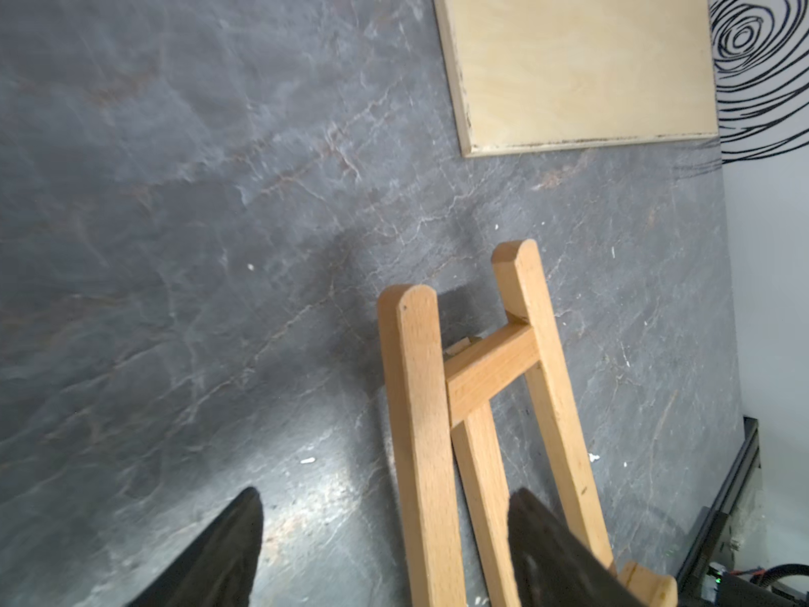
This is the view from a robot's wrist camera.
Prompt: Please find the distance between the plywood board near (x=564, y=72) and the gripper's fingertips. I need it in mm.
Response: From the fingertips, the distance to the plywood board near (x=564, y=72) comes to 263 mm.

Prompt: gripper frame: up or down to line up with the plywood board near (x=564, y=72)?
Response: In gripper coordinates, the vertical direction toward the plywood board near (x=564, y=72) is up.

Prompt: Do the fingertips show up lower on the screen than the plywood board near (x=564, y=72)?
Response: Yes.

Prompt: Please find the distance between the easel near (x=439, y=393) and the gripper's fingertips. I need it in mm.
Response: From the fingertips, the distance to the easel near (x=439, y=393) comes to 42 mm.

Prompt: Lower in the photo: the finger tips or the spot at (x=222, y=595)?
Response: The spot at (x=222, y=595) is lower in the photo.

